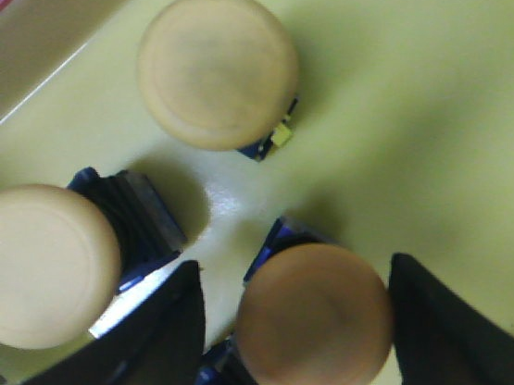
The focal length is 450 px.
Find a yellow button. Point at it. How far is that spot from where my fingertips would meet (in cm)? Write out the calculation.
Where the fingertips would meet: pixel (305, 292), depth ≈ 11.7 cm
Yellow button: pixel (219, 60), depth ≈ 10.9 cm
Ahead = object depth − fingertip depth = 10.9 − 11.7 = -0.8 cm
Right of the fingertips ≈ -2.1 cm
Down from the fingertips ≈ -5.8 cm
Total distance = √(ahead² + right² + down²) = √((-0.8)² + (-2.1)² + (-5.8)²) = 6.2 cm
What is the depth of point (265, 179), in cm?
18.4
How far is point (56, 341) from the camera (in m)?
0.11
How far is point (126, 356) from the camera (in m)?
0.07
